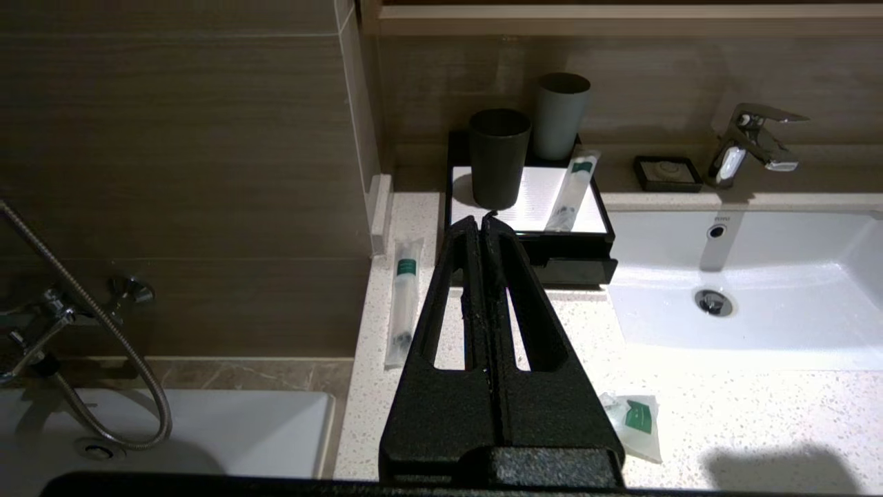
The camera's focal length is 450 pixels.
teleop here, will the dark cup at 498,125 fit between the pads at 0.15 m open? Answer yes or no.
yes
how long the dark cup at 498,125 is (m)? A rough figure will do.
0.13 m
